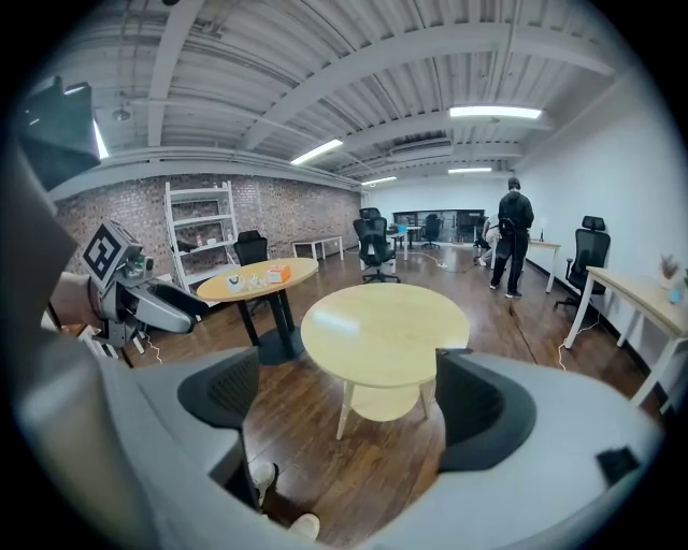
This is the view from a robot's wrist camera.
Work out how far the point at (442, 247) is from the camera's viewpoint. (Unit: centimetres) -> I'd estimate 518.7cm.
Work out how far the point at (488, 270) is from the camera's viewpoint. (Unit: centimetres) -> I'd estimate 270.3cm.
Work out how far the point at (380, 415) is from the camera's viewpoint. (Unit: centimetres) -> I'd estimate 55.0cm.
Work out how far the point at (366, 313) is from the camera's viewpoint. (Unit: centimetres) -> I'd estimate 59.7cm.
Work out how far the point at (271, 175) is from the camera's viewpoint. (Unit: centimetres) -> I'd estimate 333.5cm.
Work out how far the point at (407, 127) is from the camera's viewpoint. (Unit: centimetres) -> I'd estimate 225.0cm.
